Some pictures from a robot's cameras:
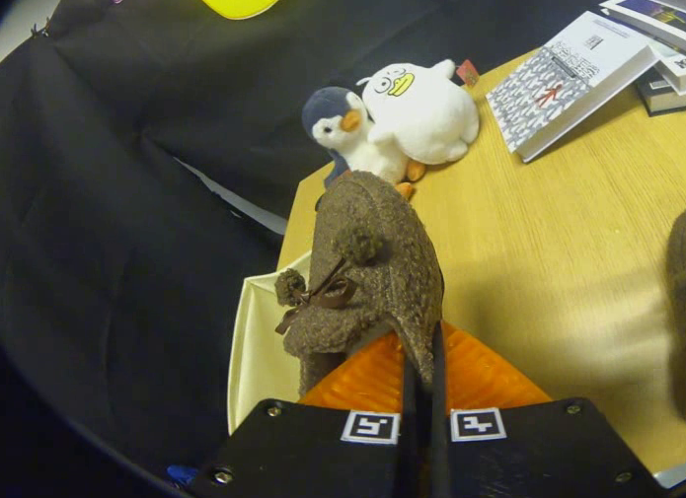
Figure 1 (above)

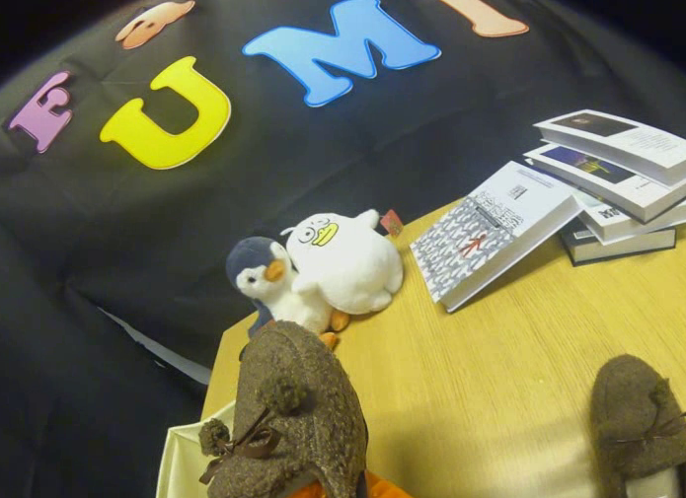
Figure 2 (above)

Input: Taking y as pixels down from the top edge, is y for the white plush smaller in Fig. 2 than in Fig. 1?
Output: No
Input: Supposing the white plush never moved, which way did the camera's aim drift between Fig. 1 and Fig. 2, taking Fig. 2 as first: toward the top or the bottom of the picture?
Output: The bottom
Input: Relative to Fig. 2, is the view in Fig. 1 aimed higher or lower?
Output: Lower
